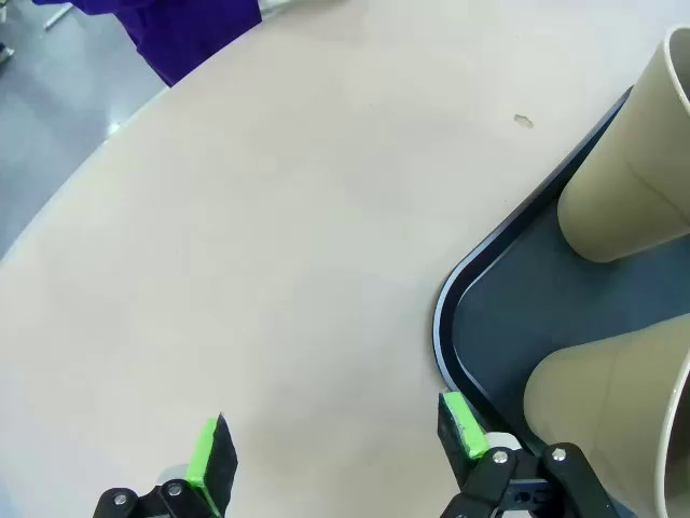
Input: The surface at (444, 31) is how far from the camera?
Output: around 280 millimeters
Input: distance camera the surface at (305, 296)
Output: around 246 millimeters
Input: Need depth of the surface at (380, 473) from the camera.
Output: around 220 millimeters
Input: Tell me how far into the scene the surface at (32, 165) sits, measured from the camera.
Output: around 1354 millimeters
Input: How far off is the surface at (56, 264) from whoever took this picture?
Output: around 269 millimeters
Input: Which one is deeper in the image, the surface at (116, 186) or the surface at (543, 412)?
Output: the surface at (116, 186)
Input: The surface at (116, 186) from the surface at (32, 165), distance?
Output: around 1670 millimeters
